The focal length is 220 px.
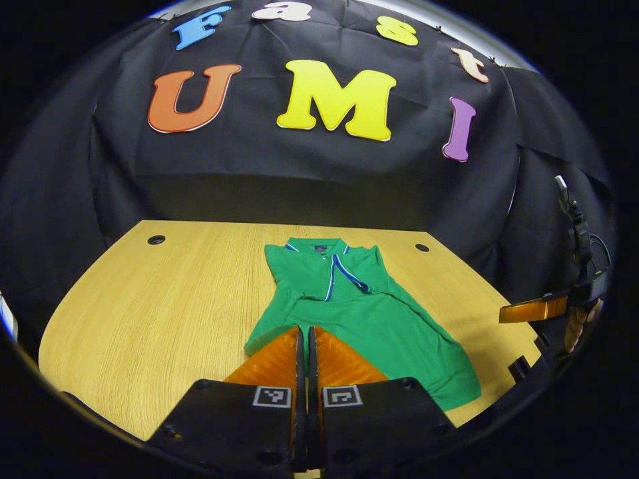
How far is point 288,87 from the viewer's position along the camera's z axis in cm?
45.8

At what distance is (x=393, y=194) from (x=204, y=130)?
629mm

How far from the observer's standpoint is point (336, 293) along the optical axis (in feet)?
1.24

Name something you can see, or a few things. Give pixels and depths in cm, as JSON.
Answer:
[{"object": "wooden table", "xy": [150, 313], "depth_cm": 24.2}, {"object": "green polo shirt", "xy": [377, 326], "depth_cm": 30.3}]

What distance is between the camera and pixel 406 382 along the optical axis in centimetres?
6.4

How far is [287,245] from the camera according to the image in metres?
0.53

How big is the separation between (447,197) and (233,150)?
71.6 cm

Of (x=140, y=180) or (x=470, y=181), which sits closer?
(x=140, y=180)

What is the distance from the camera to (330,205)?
2.156 ft

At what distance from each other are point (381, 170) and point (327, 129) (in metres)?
0.21

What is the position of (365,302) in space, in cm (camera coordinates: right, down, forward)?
(8.1, 12.5, 35.5)

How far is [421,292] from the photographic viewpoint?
40.5 cm

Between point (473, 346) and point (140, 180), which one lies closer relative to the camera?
point (473, 346)

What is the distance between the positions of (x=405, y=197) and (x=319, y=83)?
0.50 m

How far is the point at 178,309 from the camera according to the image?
0.886 ft

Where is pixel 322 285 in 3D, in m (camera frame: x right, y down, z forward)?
(0.006, 0.098, 0.389)

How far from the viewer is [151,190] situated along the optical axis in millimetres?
515

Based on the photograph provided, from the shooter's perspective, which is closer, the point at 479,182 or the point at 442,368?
the point at 442,368
